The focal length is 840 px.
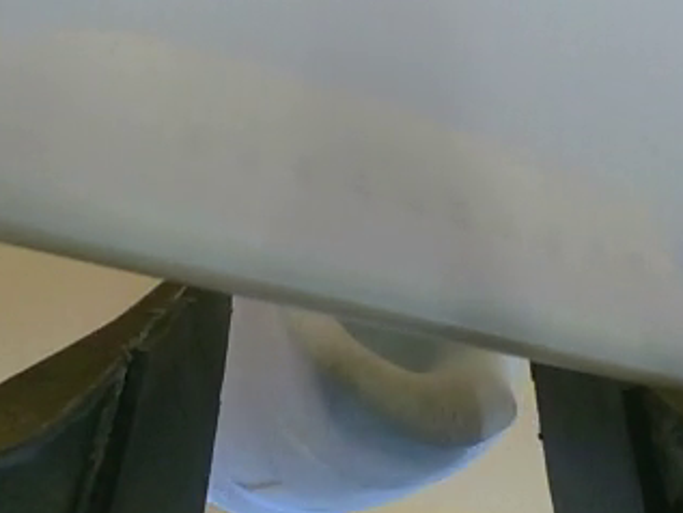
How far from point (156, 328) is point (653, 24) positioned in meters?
0.07

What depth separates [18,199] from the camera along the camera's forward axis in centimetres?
6.3

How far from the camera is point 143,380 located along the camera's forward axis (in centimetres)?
10.4

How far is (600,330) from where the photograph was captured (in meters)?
0.07

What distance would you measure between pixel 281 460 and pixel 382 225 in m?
0.13

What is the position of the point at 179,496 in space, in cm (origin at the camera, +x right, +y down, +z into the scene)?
(-2.3, 3.4, 12.3)

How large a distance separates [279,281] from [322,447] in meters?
0.12

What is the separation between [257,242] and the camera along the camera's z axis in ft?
0.22

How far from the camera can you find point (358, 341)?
6.38 inches

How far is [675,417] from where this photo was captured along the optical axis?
0.08 meters

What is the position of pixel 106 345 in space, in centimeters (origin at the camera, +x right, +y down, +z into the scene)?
(-2.8, 1.1, 10.5)

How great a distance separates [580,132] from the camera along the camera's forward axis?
78 millimetres

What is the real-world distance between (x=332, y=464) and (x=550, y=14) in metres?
0.12

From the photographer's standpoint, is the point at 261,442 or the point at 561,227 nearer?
the point at 561,227

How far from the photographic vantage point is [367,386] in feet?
0.54

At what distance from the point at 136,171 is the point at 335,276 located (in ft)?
0.06

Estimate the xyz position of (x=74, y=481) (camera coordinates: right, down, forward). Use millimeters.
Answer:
(-25, 21, 83)

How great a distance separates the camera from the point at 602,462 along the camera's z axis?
10.4 cm
